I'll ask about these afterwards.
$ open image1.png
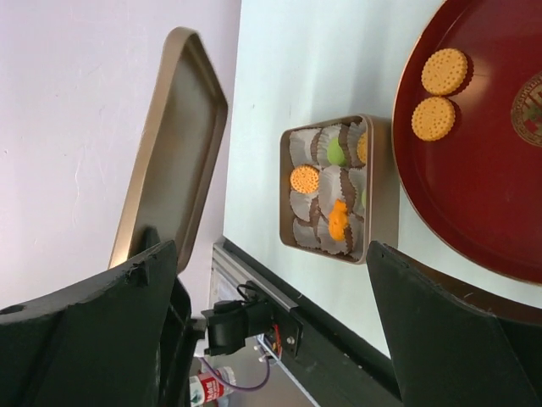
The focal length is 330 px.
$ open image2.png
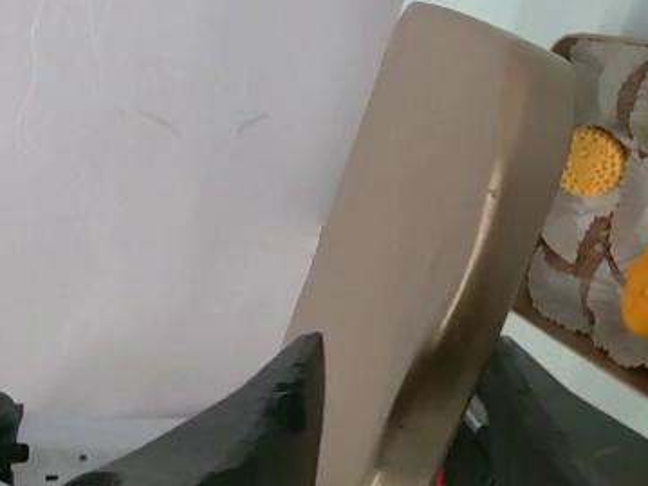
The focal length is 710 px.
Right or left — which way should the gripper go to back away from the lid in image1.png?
right
